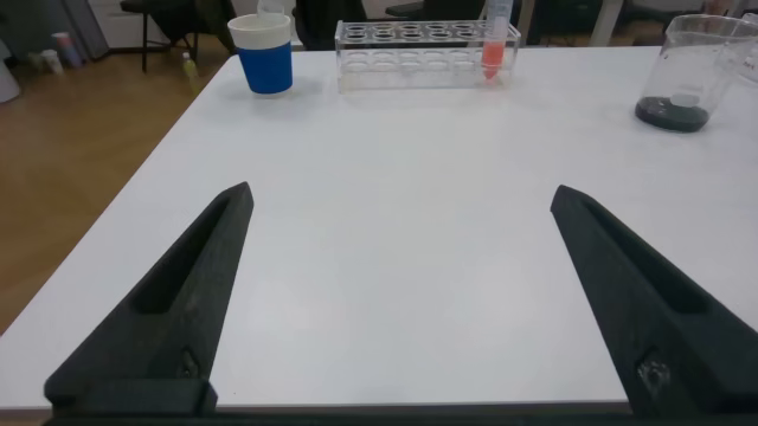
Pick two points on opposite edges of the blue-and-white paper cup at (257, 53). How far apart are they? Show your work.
Real size ~ 6.3 cm
Edges: (239, 55), (290, 52)
Apparent size = sqrt((290 - 239)**2 + (55 - 52)**2) = 51 px
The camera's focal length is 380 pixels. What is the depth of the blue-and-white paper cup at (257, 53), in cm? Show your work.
Depth = focal length * real size / apparent size = 380 * 6.3 / 51 = 46.9 cm
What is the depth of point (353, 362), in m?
0.236
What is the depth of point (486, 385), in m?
0.224
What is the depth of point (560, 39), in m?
2.906
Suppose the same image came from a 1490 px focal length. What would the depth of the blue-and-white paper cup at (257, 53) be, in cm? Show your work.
Depth = focal length * real size / apparent size = 1490 * 6.3 / 51 = 184.1 cm
